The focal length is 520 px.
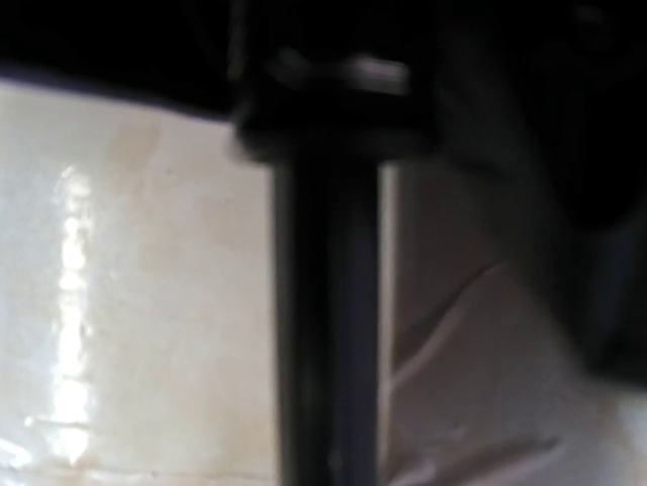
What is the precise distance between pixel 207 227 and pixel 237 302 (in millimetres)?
14

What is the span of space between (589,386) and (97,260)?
0.102 metres

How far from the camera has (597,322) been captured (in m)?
0.094

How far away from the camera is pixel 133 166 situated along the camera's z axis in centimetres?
8.9

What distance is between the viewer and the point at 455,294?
9.6 centimetres

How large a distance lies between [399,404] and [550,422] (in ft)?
0.111

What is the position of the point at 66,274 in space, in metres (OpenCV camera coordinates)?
(-0.046, 0.006, 0.089)

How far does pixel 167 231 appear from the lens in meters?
0.090

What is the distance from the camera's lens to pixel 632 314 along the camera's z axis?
9.2 centimetres

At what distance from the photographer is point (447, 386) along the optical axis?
0.097 m

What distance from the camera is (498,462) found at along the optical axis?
98 millimetres

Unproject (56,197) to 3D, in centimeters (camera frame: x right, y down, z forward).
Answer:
(-4.8, -0.8, 8.8)

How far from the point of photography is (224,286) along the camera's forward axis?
92 mm

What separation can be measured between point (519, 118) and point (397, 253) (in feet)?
0.108
